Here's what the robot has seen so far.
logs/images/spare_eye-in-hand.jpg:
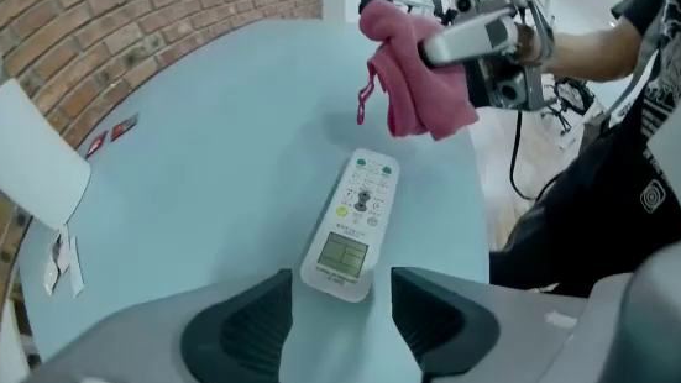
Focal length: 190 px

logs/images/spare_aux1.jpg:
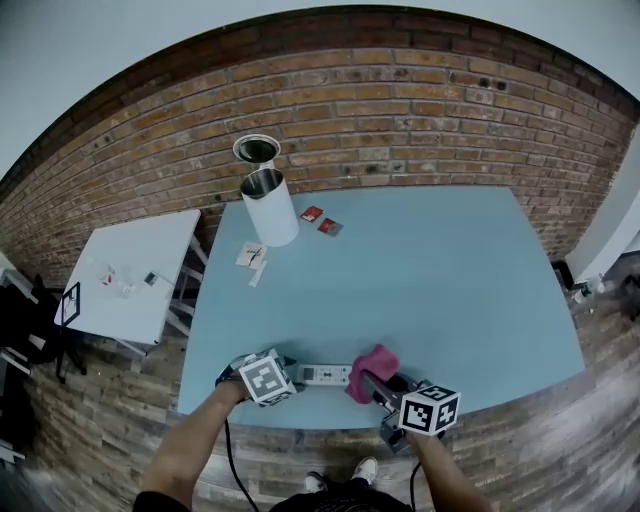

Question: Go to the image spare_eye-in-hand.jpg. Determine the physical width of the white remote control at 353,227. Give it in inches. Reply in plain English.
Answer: 1.9 inches, roughly.

